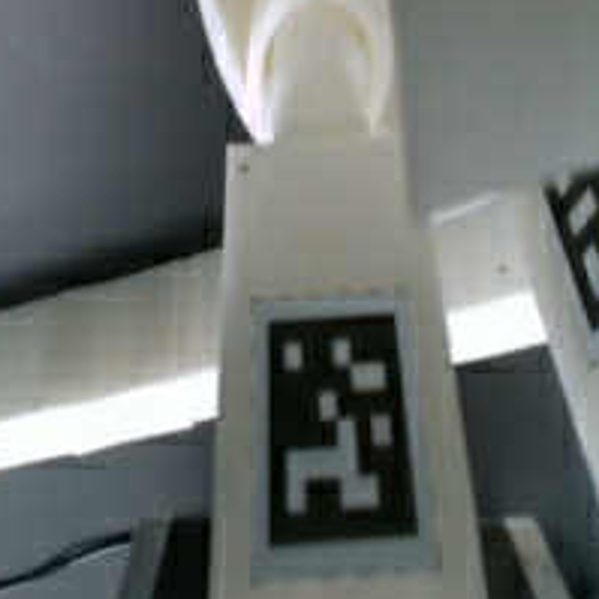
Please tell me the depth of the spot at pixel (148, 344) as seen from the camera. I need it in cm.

17.6 centimetres.

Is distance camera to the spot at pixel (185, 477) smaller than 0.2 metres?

No.

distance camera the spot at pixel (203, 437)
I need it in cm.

25.8 centimetres.

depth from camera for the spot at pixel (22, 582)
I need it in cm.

35.6 centimetres.

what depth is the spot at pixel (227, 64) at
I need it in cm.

10.4 centimetres.

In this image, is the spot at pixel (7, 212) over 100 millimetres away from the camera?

Yes.

